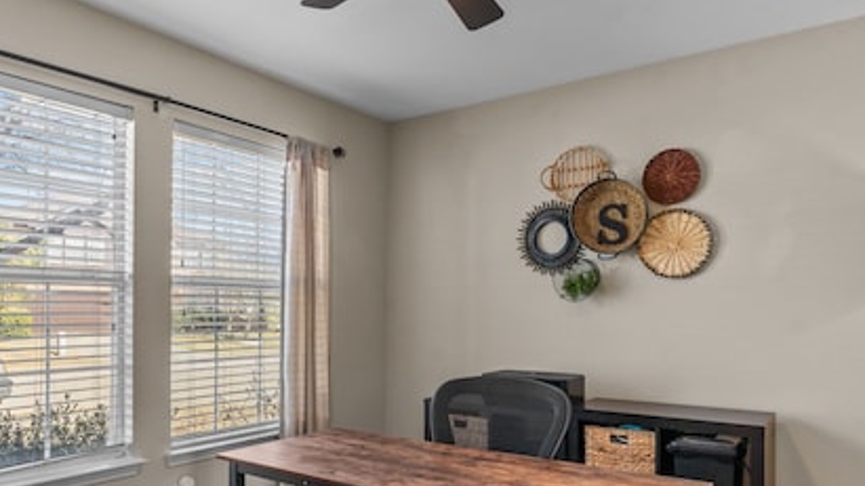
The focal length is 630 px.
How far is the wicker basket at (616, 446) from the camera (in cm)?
282.6
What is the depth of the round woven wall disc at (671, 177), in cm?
306.1
